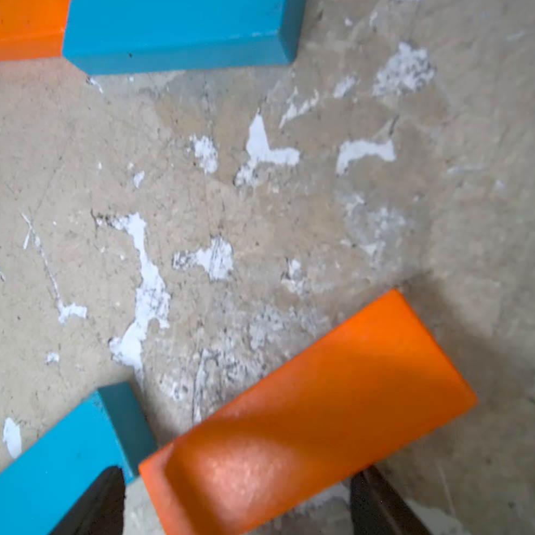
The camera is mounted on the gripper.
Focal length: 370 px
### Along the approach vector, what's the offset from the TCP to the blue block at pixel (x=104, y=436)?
2.0 cm.

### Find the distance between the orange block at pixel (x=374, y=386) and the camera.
8.4 cm.

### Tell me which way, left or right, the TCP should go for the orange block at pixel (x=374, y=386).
Right.

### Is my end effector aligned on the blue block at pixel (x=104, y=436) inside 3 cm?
No.

